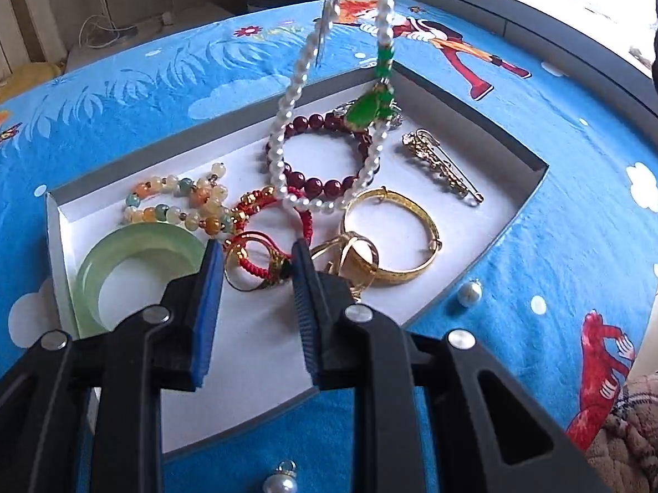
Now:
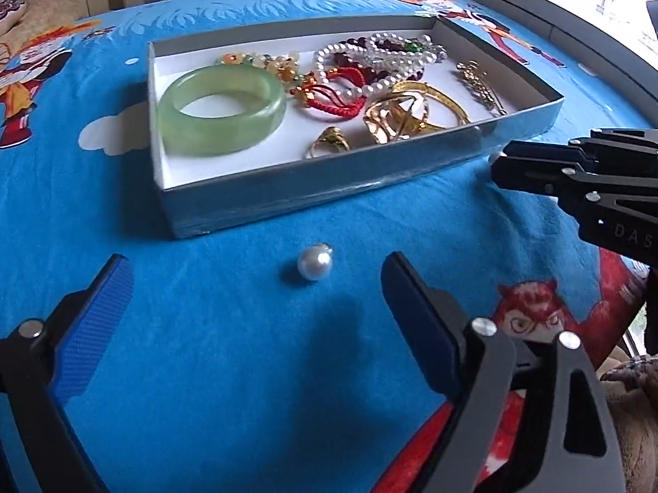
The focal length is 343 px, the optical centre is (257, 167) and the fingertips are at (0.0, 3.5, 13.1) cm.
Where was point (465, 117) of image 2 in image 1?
[434, 228]
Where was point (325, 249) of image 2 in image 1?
[288, 474]
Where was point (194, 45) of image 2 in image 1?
[98, 182]
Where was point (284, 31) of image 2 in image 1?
[203, 134]
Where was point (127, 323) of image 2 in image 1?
out of view
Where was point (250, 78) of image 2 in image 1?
[167, 239]
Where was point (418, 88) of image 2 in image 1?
[375, 197]
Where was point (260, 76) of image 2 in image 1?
[178, 238]
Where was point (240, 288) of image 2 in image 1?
out of view
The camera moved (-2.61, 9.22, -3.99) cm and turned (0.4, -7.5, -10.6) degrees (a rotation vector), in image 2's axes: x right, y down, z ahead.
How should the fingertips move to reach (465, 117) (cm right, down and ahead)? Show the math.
Match in image 1: (434, 228)
Lens distortion: too large to triangulate
Estimated depth ≈ 20.2 cm
Right of the camera ≈ 14.3 cm
Down from the camera ≈ -3.4 cm
Offset = (right, down, depth) - fingertips = (14.3, -3.4, 20.2) - (0.0, 3.5, 13.1) = (14.3, -6.9, 7.1) cm
Would closing now pinch that exact spot? no
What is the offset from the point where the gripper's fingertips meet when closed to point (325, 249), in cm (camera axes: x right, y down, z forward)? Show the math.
Match in image 1: (288, 474)
Lens distortion: too large to triangulate
Estimated depth ≈ 13.3 cm
Right of the camera = (x - centre x) * depth / focal length = (325 - 257) * 13.3 / 343 = 2.6 cm
Down from the camera = (y - centre y) * depth / focal length = (249 - 167) * 13.3 / 343 = 3.2 cm
Offset = (right, down, depth) - fingertips = (2.6, 3.2, 13.3) - (0.0, 3.5, 13.1) = (2.6, -0.3, 0.2) cm
Would closing now pinch that exact spot? maybe
